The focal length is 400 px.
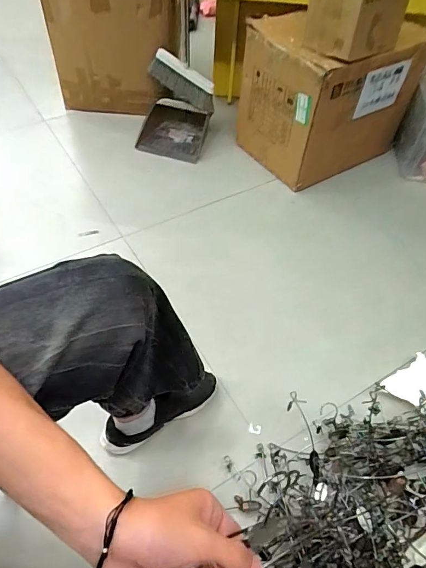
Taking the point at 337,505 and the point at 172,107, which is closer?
the point at 337,505

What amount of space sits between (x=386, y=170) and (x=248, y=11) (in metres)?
0.816

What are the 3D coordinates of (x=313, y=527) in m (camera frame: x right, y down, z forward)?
(0.167, 0.405, 0.645)

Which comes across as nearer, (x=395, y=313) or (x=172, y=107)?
(x=395, y=313)

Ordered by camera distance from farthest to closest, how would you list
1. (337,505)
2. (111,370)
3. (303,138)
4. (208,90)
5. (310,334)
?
(208,90) > (303,138) > (310,334) > (337,505) > (111,370)

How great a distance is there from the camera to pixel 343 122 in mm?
1337

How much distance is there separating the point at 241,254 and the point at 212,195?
269 mm

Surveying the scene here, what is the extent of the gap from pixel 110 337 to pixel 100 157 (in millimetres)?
1255

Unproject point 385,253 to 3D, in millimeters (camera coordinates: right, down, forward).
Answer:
(561, -96, 1311)

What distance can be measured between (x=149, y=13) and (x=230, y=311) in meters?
1.100

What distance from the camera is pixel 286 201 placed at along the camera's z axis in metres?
1.386

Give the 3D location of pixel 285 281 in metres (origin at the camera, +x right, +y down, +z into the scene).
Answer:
(0.215, -0.005, 1.190)

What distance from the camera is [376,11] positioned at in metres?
1.158

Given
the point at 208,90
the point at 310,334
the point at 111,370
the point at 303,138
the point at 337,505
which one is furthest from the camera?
the point at 208,90

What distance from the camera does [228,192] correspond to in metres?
1.405

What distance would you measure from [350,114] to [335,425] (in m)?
0.996

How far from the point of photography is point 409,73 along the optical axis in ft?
4.489

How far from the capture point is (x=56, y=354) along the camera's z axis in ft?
1.250

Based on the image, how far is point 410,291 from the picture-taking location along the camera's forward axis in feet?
3.930

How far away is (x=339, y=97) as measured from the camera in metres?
1.239

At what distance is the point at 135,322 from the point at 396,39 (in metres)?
1.318

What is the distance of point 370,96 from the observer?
1.325 meters
